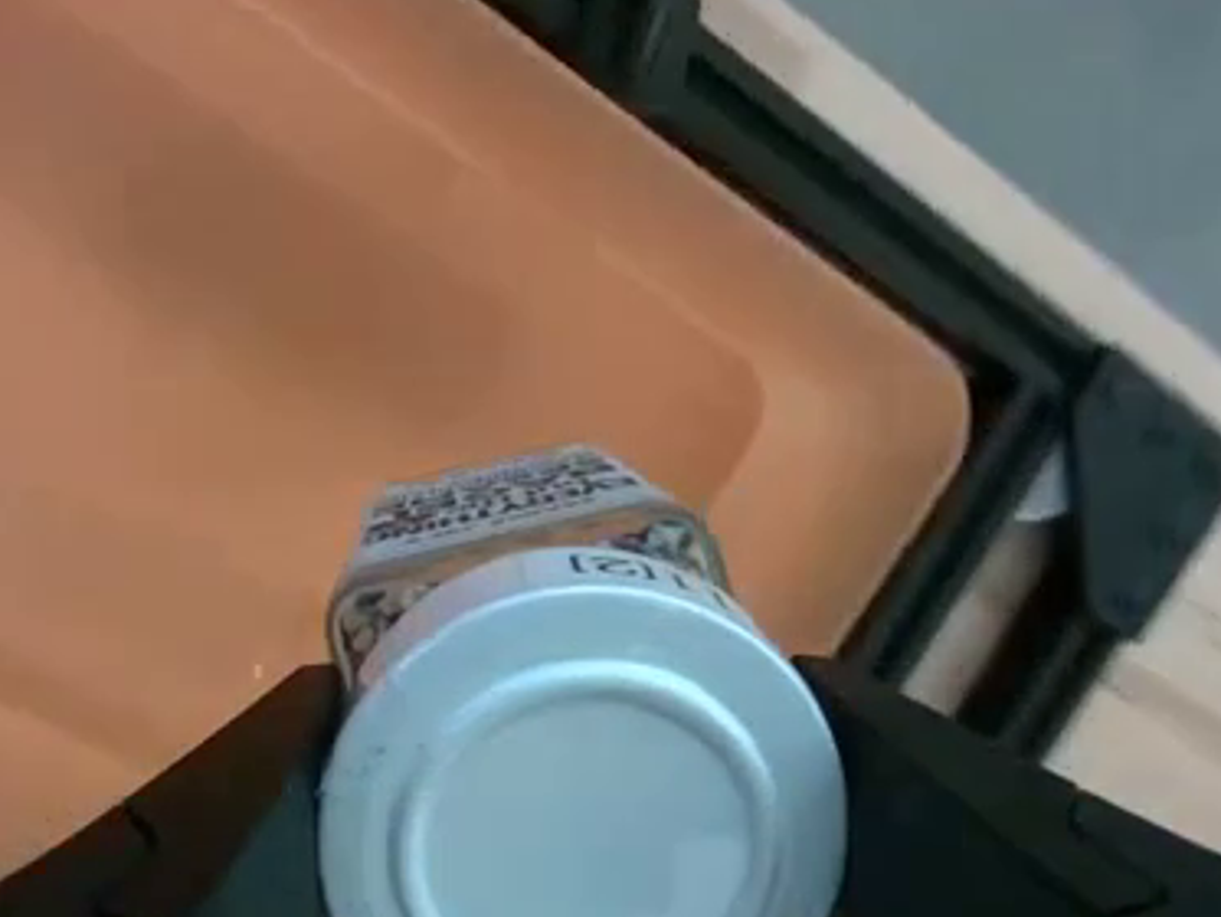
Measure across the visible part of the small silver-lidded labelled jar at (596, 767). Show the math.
True size ≈ 4.2 cm
Endpoints: (325, 767), (839, 767)
Apparent size = 839 − 325 = 514 px
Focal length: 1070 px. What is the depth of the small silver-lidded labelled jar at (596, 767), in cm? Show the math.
Depth = focal length × true size / apparent size = 1070 × 4.2 / 514 = 8.7 cm
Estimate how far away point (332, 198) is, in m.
0.250
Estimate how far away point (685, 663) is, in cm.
8.6
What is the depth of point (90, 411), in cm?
24.7
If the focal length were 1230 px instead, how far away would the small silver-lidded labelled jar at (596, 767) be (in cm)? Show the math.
Depth = focal length × true size / apparent size = 1230 × 4.2 / 514 = 10.1 cm
